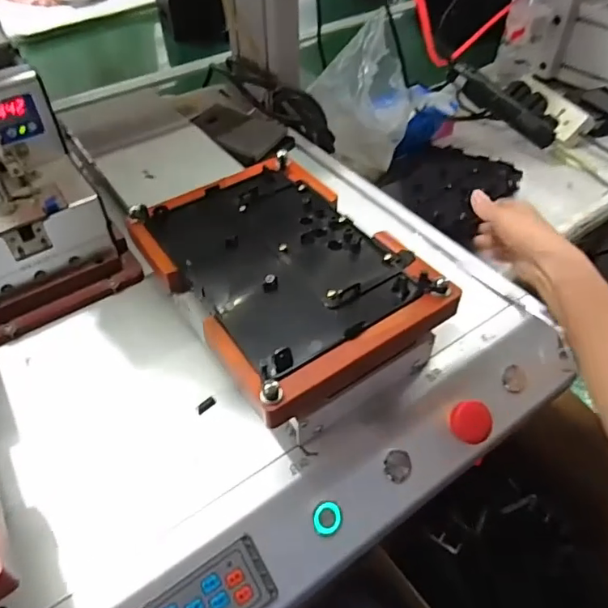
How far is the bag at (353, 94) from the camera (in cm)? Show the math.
Edges: (381, 9), (370, 179)
Physical size ≈ 23.7 cm
Size in the image = √((381 - 370)² + (179 - 9)²) = 170 px
Focal length ≈ 510 px
Depth = focal length · physical size / size in the image = 510 · 23.7 / 170 = 71.1 cm
